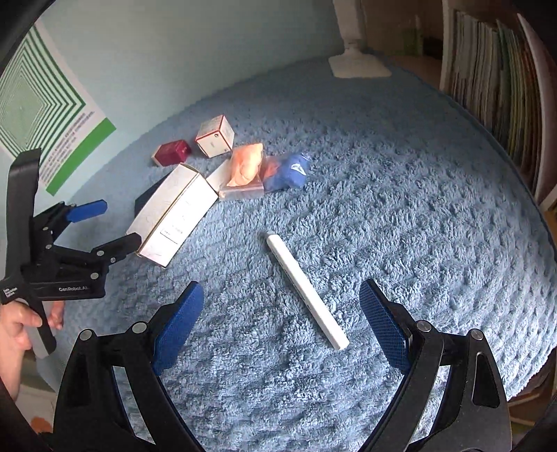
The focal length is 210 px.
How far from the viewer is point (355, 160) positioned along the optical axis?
0.723 ft

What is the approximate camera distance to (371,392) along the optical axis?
11.7cm

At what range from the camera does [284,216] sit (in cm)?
21.1

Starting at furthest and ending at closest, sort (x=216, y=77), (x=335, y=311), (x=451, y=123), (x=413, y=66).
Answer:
1. (x=216, y=77)
2. (x=413, y=66)
3. (x=451, y=123)
4. (x=335, y=311)

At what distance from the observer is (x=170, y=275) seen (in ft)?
0.705

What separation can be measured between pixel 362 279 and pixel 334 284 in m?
0.024

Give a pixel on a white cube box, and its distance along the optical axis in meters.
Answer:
[214, 136], 0.258 meters

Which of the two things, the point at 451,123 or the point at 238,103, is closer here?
the point at 451,123

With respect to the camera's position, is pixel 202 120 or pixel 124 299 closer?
pixel 124 299

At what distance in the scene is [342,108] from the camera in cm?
26.8

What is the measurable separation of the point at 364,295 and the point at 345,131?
21.3 cm

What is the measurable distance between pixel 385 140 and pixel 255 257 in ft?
0.661

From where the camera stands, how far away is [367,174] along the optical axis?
20.7 cm

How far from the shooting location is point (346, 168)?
0.719 ft

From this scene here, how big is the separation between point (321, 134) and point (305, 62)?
302 mm

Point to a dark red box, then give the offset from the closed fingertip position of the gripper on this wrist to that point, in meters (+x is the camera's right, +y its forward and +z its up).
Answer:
(171,152), offset (-0.174, 0.163, 0.154)

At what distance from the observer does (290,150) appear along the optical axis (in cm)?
25.0

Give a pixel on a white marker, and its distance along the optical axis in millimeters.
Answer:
(307, 291), 165 millimeters

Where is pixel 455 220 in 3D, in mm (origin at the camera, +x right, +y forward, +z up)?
(167, 155, 5)

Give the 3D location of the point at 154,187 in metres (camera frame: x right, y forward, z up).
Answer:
(-0.190, 0.275, 0.058)
